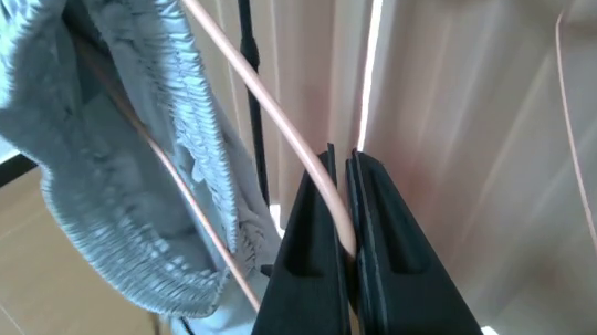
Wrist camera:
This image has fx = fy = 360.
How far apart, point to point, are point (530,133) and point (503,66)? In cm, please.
13.5 centimeters
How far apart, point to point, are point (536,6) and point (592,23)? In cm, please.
7.3 centimeters
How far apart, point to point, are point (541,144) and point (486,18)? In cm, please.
24.5 centimeters
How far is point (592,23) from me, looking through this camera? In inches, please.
18.1 inches
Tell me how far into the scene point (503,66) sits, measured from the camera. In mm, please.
554 millimeters
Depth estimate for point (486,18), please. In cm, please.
52.2 centimeters
